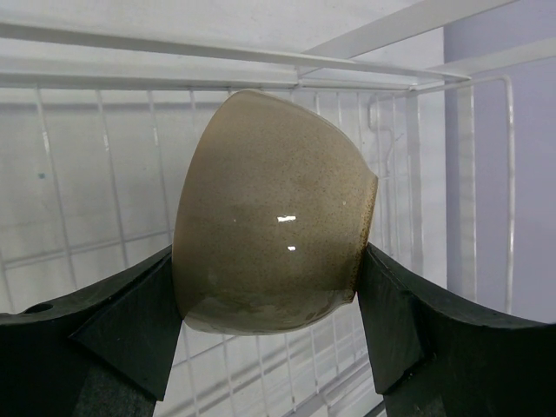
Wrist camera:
**Question:** Wider than 4 cm? I mean the beige bowl.
**Answer:** yes

**Question:** Find the depth of the dish rack. I need it in centimetres.
**Answer:** It's about 21.6 cm away.

**Question:** Give me the range from the camera to the beige bowl. I need it in centimetres.
**Answer:** Approximately 11.3 cm.

